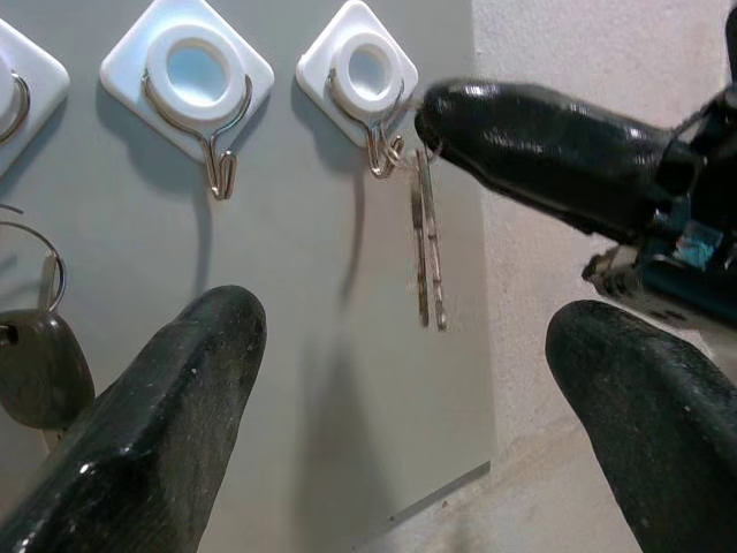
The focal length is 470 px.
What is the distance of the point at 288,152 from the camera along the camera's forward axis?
0.168m

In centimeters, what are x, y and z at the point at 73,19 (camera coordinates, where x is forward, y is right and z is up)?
(12.9, -8.5, 7.3)

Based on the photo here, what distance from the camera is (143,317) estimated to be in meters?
0.149

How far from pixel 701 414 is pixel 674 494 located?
0.013m

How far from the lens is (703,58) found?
31.7 cm

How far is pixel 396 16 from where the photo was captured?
182 mm

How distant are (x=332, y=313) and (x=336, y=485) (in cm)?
7.6

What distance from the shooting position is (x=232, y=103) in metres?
0.147

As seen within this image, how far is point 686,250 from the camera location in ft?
0.382

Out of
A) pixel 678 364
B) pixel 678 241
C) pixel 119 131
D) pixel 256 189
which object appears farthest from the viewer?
pixel 256 189

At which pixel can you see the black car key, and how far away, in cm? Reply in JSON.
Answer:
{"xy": [39, 365], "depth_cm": 12.0}

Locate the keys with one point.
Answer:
[433,240]

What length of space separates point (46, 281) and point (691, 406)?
0.507 feet

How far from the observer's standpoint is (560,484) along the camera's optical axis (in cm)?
30.0

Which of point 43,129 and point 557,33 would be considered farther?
point 557,33

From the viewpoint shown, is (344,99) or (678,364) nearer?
(678,364)

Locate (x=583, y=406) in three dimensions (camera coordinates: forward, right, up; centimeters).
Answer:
(8.8, 4.0, -2.4)

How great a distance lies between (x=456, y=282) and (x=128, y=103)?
15.1cm

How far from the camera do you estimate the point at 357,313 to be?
0.193m
